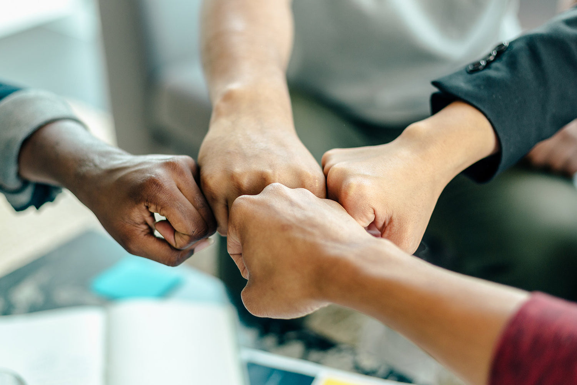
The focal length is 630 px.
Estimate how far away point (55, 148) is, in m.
0.42
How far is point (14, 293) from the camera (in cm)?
56.5
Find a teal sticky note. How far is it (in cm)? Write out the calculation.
Position in the image: (135, 279)
Endpoints: (92, 283), (180, 276)
Apparent span = sqrt((180 - 92)^2 + (283 - 276)^2) = 88 px
Actual span ≈ 8.5 cm
Distance = focal length * actual span / apparent span = 630 * 8.5 / 88 = 60.9 cm
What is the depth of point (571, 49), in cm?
43.2
